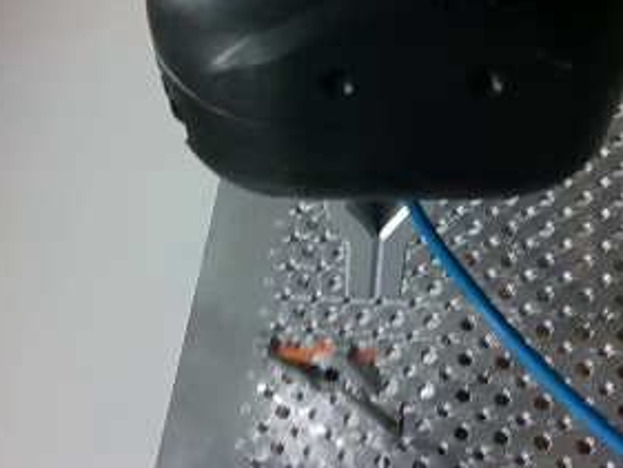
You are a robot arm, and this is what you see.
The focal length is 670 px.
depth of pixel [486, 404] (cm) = 35.0
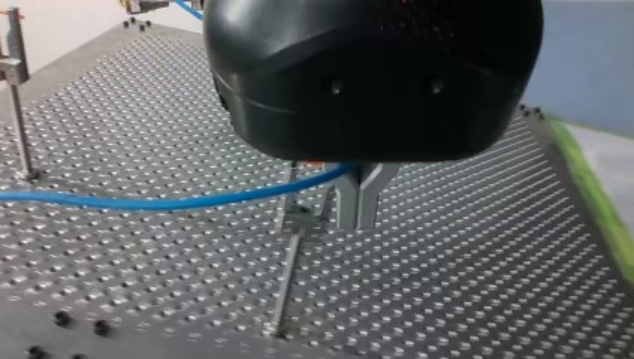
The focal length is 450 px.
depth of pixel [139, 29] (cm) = 83.8
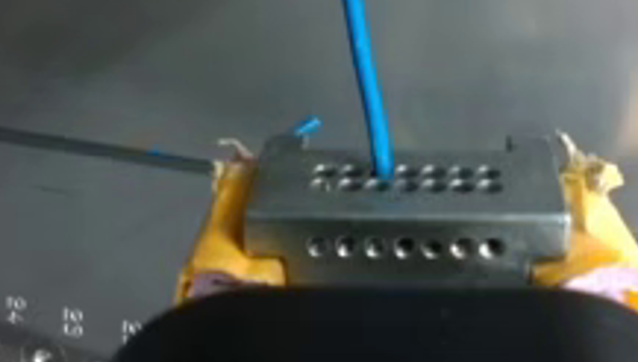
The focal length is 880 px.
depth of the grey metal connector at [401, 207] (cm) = 11.9
